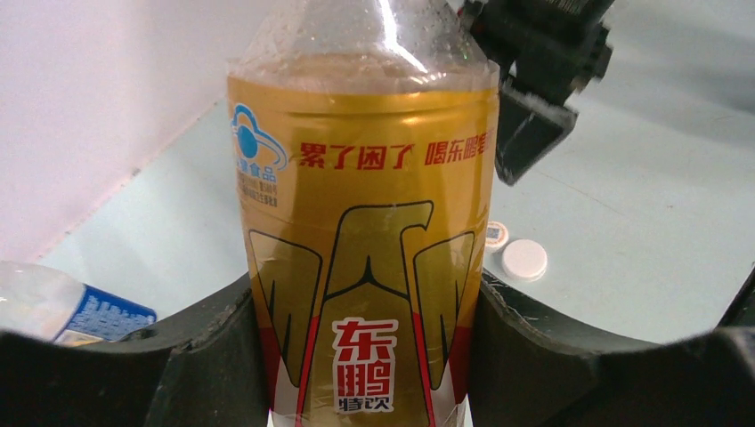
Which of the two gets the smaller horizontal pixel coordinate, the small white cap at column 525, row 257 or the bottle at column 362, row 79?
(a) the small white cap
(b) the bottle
b
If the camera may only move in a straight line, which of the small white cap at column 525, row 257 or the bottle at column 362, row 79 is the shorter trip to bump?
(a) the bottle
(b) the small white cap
a
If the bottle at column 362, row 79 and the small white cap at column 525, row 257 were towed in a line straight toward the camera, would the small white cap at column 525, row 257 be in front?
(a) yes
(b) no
b
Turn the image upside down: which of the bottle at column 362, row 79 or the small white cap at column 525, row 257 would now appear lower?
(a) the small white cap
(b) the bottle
b
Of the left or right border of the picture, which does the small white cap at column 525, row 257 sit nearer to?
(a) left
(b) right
b
